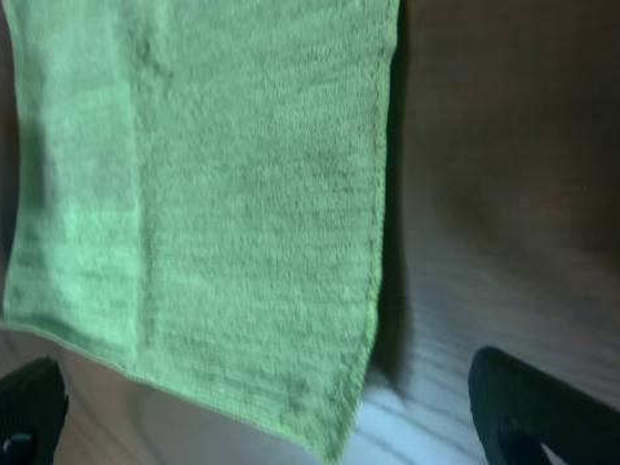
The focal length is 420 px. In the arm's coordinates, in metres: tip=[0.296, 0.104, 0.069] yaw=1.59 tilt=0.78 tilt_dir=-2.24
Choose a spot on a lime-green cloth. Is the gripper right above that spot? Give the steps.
Lime-green cloth: pixel (196, 266)
Spot straight below the gripper: (377, 332)
Offset right in the image ≈ -0.097 m
Offset up in the image ≈ 0.021 m
Image right, in the arm's axes = (cos(yaw), sin(yaw)) = (cos(1.59), sin(1.59)) = (-0.019, 1.000)
Image up, in the arm's axes = (-sin(yaw), cos(yaw)) = (-1.000, -0.019)
Move = offset right · image right + offset up · image up = -0.097 · (-0.019, 1.000) + 0.021 · (-1.000, -0.019) = (-0.019, -0.097) m
New position = tip + move = (0.296, 0.104) + (-0.019, -0.097) = (0.277, 0.007) m
Distance to move = √((-0.019)² + (-0.097)²) = 0.099 m
Lined up (within 0.02 m)? 0.099 ≥ 0.02, so no
